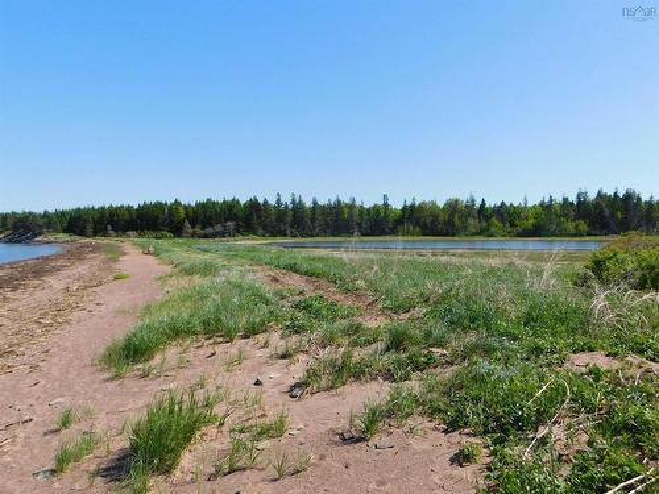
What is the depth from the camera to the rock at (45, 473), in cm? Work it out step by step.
Edge pixels: (33, 477), (55, 471)
Physical size across the line of sight: about 21.0 cm
Apparent size = sqrt((55 - 33)^2 + (477 - 471)^2) = 23 px
Focal length: about 500 px
Depth = focal length * physical size / apparent size = 500 * 21.0 / 23 = 456.5 cm
